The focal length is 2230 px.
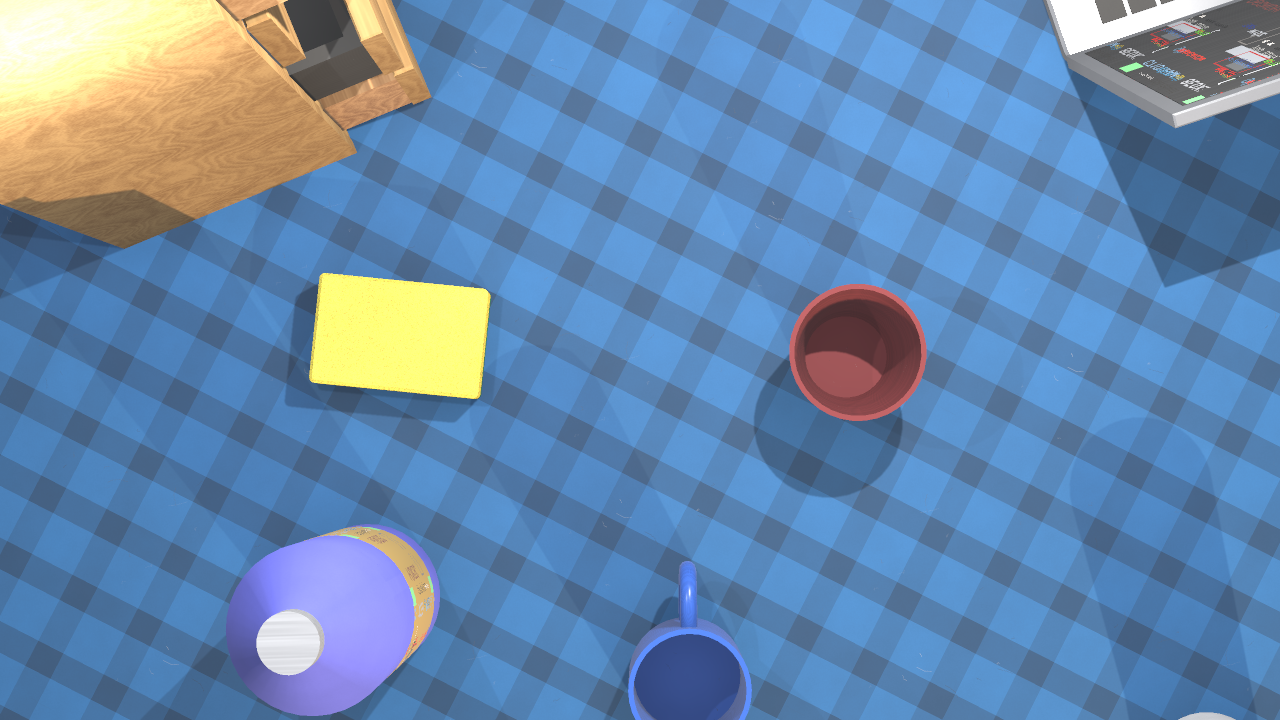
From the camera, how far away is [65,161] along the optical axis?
1072mm

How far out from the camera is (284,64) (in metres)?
1.118

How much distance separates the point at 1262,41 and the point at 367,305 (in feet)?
1.774

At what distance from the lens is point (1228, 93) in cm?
118.3

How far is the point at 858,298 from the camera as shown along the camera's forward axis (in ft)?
4.318

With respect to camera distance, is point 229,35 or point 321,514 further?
point 321,514

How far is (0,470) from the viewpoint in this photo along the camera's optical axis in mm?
1367

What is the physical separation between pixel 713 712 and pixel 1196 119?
45.9 centimetres

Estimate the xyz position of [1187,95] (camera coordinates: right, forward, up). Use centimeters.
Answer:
(29.5, 120.2, 14.2)

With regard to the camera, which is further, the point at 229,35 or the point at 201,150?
the point at 201,150

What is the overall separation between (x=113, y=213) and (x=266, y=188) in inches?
5.45

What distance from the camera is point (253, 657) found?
109.9cm

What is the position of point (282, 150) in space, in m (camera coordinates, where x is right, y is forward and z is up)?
(-0.203, 1.268, 0.119)

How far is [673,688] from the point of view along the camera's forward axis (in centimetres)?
135.9

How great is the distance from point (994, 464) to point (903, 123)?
0.217 m

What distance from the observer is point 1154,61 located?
1.287 metres

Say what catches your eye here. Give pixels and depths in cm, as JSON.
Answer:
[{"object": "sponge", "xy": [400, 336], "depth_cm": 134.0}, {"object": "cup", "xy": [857, 352], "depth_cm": 136.5}]

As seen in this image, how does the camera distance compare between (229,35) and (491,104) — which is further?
(491,104)
